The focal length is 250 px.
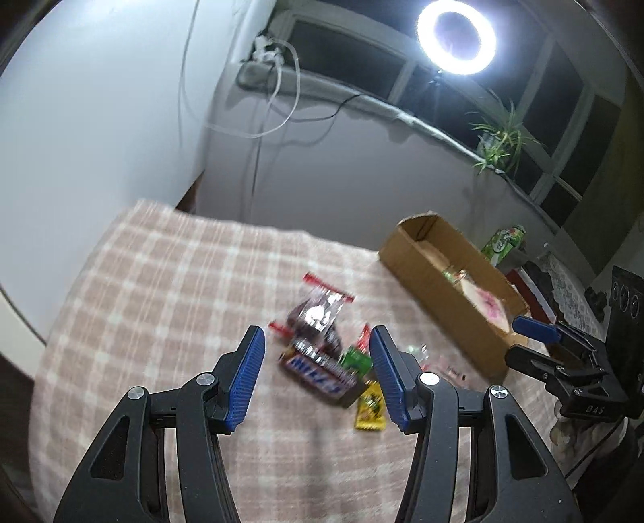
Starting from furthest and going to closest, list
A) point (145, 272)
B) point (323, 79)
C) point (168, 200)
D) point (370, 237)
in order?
1. point (370, 237)
2. point (323, 79)
3. point (168, 200)
4. point (145, 272)

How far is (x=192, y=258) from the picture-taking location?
0.242 m

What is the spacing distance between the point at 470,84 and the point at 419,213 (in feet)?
1.682

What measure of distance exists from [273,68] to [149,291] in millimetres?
565

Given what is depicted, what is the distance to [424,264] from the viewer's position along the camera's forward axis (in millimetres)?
291

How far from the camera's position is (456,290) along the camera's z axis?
0.263 m

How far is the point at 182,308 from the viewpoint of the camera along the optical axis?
0.659 ft

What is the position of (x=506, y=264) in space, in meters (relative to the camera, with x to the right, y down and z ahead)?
(0.798, -0.013, 0.823)

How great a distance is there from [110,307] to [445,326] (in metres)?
0.386

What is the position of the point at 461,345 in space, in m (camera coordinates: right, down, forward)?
(0.194, 0.105, 0.283)

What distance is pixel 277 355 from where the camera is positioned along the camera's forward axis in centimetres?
20.7

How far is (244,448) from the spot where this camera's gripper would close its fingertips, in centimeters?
11.0

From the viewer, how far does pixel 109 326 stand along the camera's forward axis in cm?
15.6

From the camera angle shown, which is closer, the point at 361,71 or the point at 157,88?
the point at 157,88

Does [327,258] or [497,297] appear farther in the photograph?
[497,297]

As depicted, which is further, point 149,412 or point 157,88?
point 157,88

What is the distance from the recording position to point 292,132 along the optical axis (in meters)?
0.578

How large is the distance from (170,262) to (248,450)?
19.4cm

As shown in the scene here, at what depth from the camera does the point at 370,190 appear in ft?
2.327

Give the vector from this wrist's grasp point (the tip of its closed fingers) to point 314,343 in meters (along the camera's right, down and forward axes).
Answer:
(-0.002, 0.027, 0.065)

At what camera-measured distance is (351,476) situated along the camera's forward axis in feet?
0.469

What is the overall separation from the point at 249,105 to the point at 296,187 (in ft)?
0.906

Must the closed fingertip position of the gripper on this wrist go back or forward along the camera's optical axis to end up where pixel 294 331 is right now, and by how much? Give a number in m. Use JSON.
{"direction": "forward", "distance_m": 0.085}

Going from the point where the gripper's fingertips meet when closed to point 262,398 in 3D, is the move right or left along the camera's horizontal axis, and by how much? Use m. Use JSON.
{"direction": "left", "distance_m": 0.043}

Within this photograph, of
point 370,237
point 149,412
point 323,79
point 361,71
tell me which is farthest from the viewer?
point 370,237

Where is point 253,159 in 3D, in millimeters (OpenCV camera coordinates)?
(-178, -300, 622)

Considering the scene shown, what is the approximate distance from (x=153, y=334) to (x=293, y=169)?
1.931 ft
